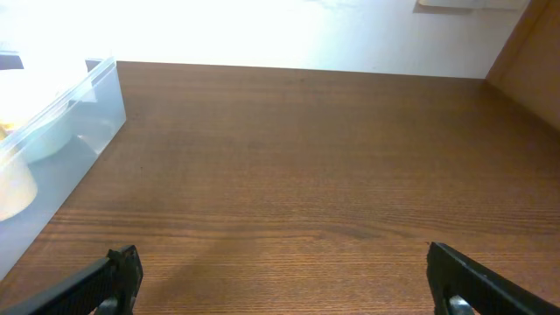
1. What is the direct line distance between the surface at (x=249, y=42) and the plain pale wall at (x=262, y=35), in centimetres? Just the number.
3
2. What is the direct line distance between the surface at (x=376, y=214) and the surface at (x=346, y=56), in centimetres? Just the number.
40
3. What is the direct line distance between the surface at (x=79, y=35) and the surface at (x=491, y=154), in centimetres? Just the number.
74
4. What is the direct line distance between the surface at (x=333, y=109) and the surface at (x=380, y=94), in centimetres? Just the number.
12
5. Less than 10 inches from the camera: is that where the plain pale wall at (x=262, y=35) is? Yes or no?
no
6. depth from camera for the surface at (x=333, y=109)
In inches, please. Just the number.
19
